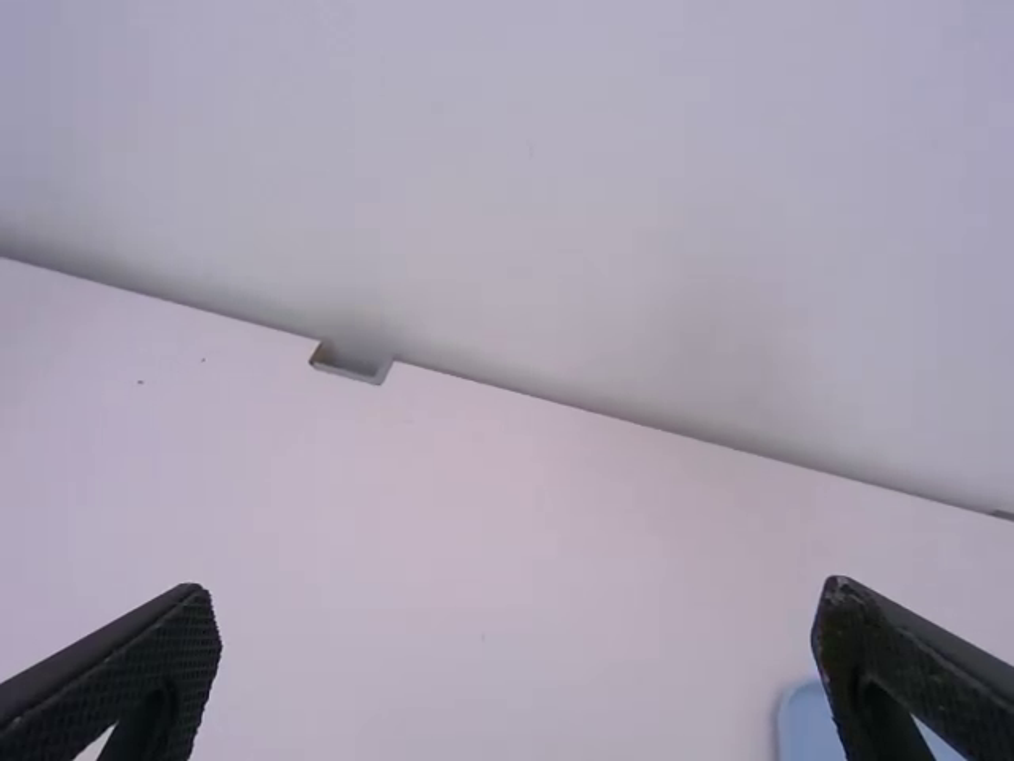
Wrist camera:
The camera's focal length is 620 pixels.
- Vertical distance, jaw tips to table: 30 cm
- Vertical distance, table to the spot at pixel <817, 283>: 16 cm
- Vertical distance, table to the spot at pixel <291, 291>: 3 cm
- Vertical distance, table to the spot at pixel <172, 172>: 12 cm
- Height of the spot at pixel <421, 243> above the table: 11 cm
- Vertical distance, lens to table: 39 cm
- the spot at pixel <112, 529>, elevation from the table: 0 cm
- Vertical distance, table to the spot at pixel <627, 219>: 17 cm
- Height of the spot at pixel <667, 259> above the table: 15 cm
